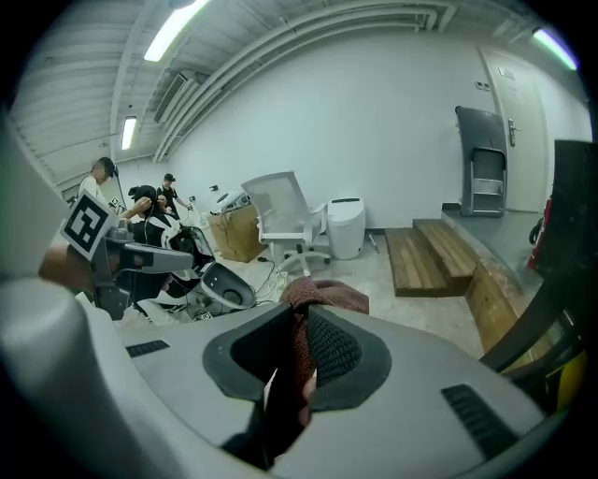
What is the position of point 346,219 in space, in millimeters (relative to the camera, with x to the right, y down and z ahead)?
(386, -116, 1129)

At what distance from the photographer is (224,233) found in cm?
161.9

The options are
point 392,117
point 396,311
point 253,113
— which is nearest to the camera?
point 396,311

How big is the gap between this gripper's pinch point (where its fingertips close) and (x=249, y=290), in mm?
1156

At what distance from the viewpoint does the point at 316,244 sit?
70.71 inches

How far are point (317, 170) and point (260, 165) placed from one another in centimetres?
89.2

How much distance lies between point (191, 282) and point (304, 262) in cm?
91.7

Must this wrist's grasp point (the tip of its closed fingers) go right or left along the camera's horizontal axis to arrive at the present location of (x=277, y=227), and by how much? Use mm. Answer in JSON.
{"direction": "left", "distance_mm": 171}

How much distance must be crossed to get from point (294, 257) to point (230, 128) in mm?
2319

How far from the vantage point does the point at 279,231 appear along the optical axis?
1.128 meters

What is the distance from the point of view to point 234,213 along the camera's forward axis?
1536 millimetres

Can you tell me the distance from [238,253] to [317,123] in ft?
6.047

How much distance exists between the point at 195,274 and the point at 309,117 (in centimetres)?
195.0

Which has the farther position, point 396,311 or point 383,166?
point 383,166

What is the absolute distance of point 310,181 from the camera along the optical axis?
1.757m

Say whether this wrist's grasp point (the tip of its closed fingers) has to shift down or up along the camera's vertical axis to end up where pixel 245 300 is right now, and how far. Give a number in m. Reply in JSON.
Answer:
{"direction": "down", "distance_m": 0.486}

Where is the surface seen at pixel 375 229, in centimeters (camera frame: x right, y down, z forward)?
(95.4, -4.8, 165.7)

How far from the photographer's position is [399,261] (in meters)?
0.997

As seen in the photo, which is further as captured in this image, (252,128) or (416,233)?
(252,128)

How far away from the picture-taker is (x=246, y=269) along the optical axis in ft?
5.135

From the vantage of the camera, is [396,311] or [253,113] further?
[253,113]

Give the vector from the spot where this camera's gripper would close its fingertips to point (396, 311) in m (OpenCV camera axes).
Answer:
(0.621, 0.436, 0.619)

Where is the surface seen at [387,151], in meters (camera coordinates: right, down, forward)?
(0.940, -0.879, 1.247)

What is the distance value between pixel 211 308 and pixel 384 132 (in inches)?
94.60

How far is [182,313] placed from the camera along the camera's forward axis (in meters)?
1.003

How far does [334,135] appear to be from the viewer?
4.612 ft

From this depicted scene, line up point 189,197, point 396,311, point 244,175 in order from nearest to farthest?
point 396,311, point 244,175, point 189,197
